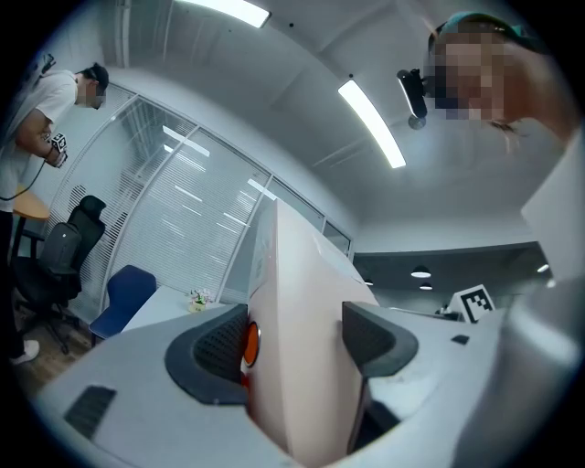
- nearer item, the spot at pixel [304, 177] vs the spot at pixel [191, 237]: the spot at pixel [191, 237]
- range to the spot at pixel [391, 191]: 2.4m
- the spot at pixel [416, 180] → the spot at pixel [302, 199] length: 2.3m
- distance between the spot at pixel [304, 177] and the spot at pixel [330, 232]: 1.0m
